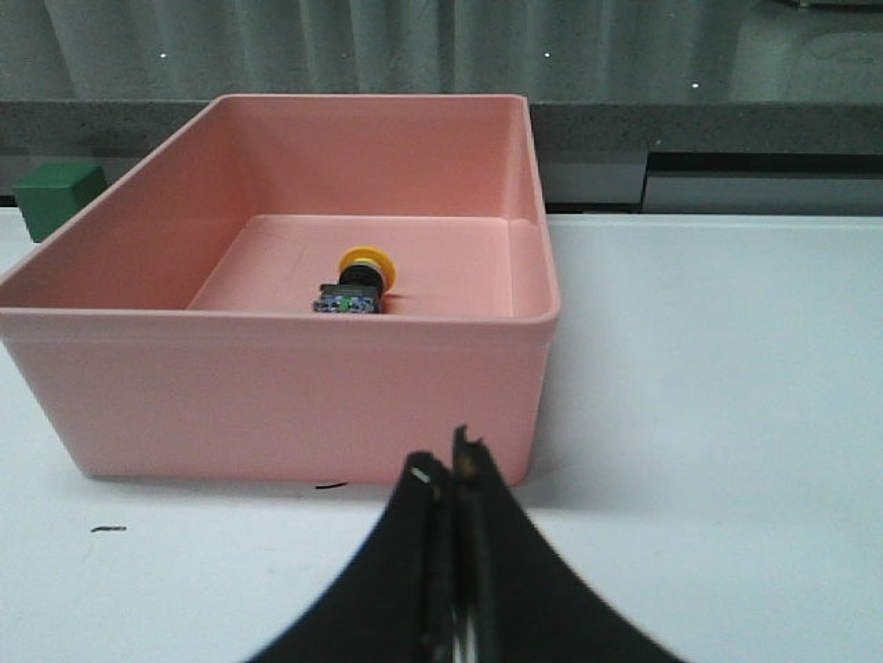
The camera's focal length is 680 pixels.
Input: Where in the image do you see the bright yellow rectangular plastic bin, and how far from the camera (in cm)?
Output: no bright yellow rectangular plastic bin visible
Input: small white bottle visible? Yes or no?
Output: no
